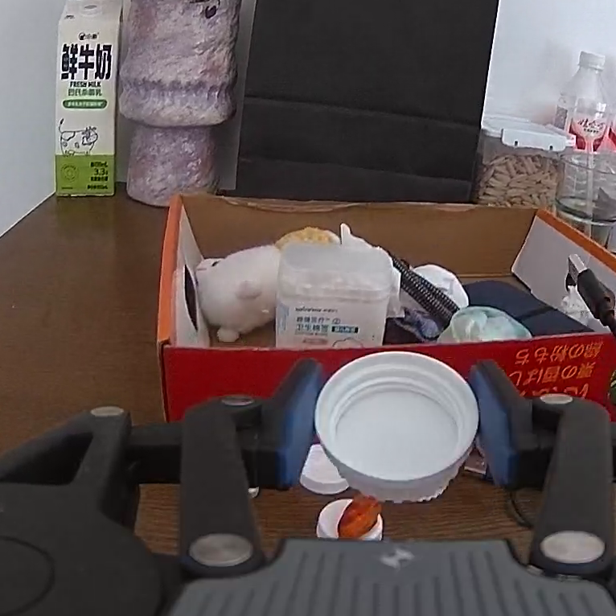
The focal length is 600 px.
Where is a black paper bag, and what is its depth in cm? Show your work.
Location: (374, 23)
Opposite edges: (250, 52), (486, 83)
Span in the image = √((486 − 250)² + (83 − 52)²) = 238 px
Real span ≈ 25.1 cm
Distance from the camera = focal length × real span / span in the image = 600 × 25.1 / 238 = 63.3 cm
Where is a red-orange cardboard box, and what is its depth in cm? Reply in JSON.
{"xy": [517, 244], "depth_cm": 56.8}
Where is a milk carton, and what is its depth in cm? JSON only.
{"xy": [92, 16], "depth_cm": 57.0}
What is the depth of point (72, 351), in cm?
35.3
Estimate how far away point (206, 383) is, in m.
0.265
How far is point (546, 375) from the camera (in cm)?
32.9
